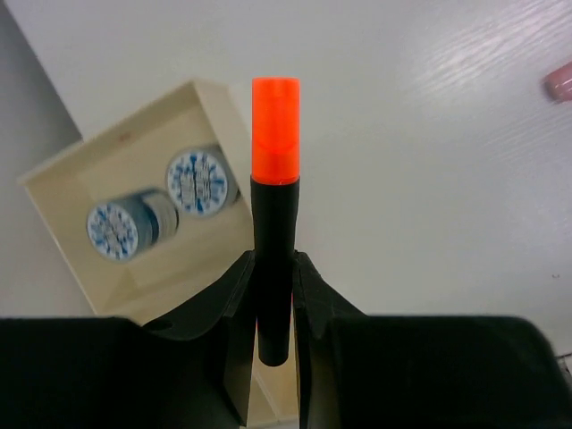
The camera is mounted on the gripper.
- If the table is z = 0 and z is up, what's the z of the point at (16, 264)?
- It's 86 mm up.
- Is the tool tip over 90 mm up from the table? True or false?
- True.
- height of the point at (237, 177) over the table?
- It's 70 mm up.
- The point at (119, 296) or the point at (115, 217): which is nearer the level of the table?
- The point at (119, 296) is lower.
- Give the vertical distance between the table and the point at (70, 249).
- Its height is 62 mm.
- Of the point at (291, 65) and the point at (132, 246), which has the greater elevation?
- The point at (132, 246) is higher.
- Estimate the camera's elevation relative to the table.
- It's 350 mm up.
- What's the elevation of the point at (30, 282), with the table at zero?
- Its height is 84 mm.
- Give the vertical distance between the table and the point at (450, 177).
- Its height is 0 mm.
